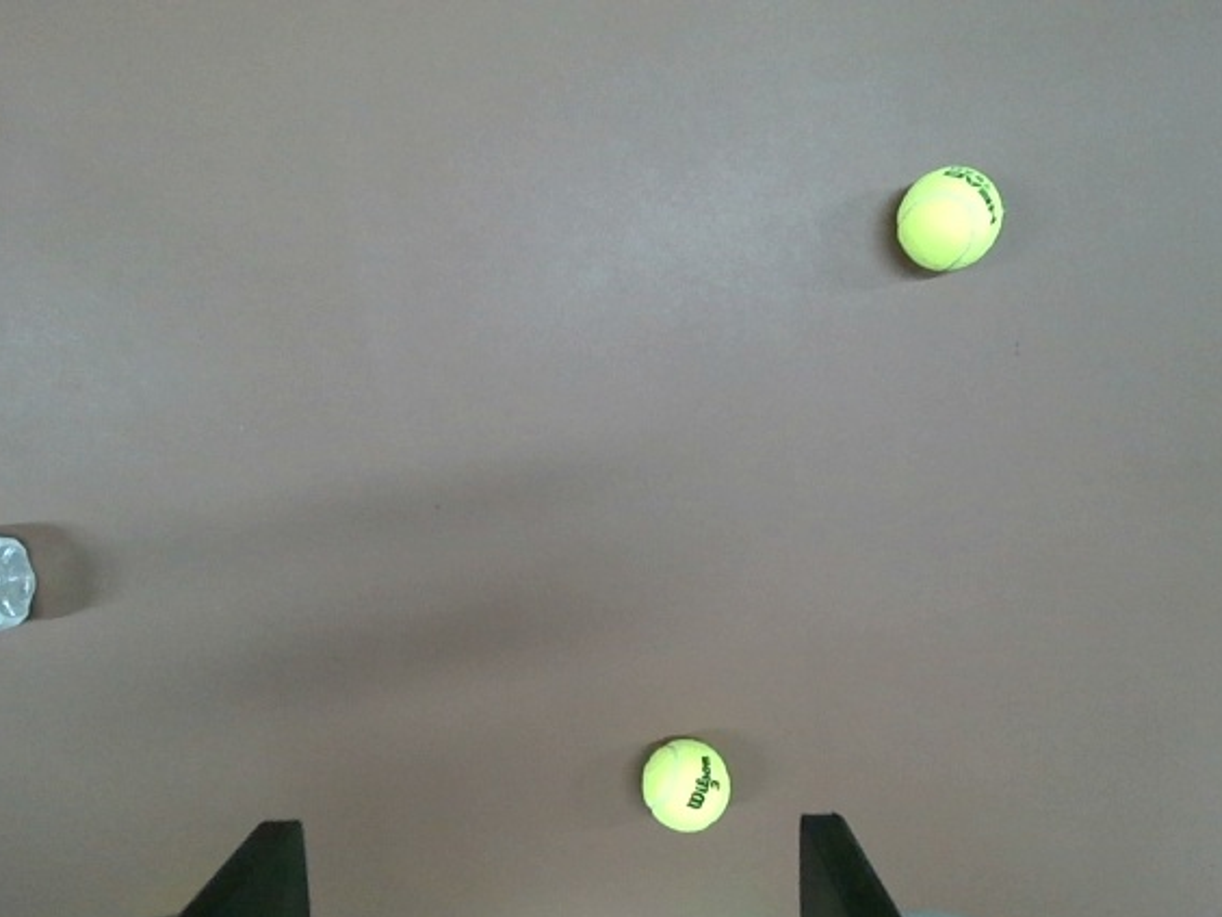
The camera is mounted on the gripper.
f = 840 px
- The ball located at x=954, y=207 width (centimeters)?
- 6.7 cm
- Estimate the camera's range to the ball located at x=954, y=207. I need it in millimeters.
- 552 mm
